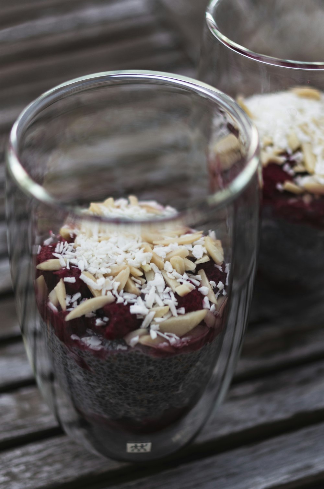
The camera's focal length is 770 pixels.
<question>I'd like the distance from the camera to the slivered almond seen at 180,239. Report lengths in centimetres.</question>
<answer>~26.3 cm</answer>
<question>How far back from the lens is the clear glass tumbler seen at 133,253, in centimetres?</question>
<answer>~26.4 cm</answer>
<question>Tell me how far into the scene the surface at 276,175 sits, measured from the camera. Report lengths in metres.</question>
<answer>~0.334 m</answer>
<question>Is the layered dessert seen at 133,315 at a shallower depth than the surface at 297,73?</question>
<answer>yes</answer>
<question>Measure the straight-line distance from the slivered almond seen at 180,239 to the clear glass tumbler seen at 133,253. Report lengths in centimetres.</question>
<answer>~1.7 cm</answer>
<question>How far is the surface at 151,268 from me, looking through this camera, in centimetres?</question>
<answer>~26.5 cm</answer>
